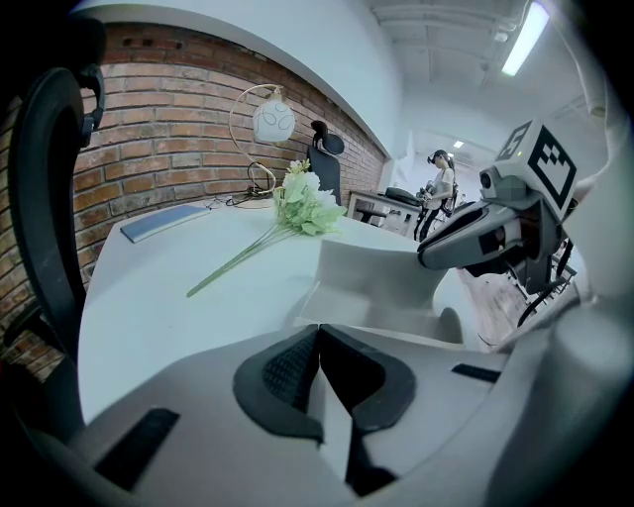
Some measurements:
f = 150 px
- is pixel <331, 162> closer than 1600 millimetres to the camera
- yes
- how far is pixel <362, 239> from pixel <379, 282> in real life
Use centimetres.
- 18.2 centimetres
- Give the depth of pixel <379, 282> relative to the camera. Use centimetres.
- 16.2 centimetres
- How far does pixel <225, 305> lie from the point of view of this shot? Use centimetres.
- 12.8 centimetres
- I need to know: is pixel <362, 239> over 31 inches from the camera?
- no
